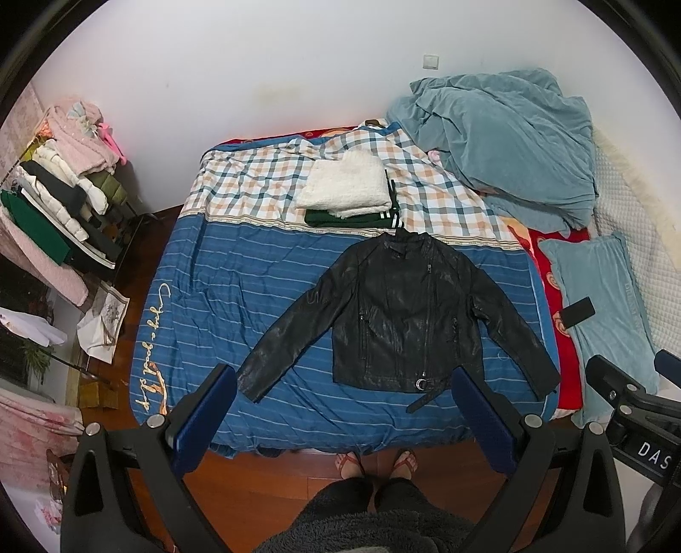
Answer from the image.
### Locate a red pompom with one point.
red pompom not found

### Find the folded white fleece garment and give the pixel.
(344, 185)

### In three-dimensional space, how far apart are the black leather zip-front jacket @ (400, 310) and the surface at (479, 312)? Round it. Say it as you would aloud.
twenty-seven centimetres

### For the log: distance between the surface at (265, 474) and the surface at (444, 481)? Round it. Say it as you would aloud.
eighty-three centimetres

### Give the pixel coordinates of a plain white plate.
plain white plate not visible

